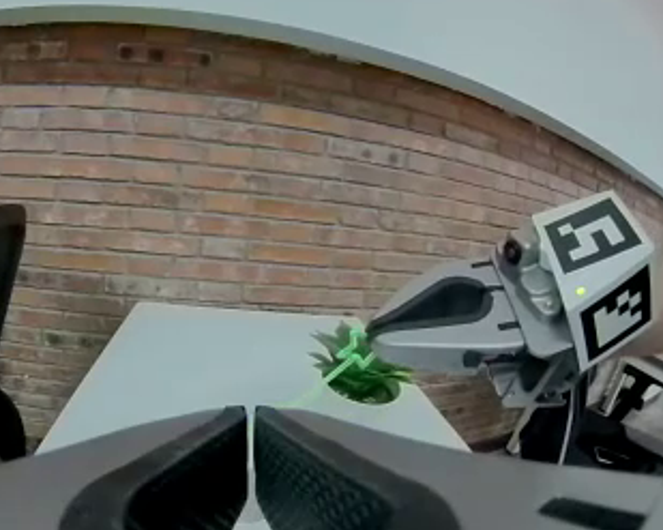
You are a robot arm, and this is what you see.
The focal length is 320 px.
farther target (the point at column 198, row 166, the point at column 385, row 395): The point at column 198, row 166
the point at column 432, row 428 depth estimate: 52.3 cm
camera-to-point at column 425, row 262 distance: 104.6 cm
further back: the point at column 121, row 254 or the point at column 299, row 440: The point at column 121, row 254
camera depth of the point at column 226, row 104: 70.5 cm
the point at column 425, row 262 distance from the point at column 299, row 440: 100.5 cm
